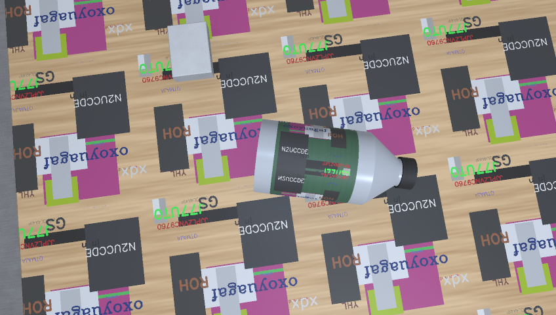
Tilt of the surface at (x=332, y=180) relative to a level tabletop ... 30 deg
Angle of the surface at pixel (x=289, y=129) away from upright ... 47 deg
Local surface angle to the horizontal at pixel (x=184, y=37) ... 0 deg
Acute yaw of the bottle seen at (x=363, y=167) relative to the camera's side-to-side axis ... 7 deg
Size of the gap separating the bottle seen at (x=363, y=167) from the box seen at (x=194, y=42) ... 76 mm
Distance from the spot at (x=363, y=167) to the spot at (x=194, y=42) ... 212 mm
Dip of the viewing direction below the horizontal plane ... 83 deg
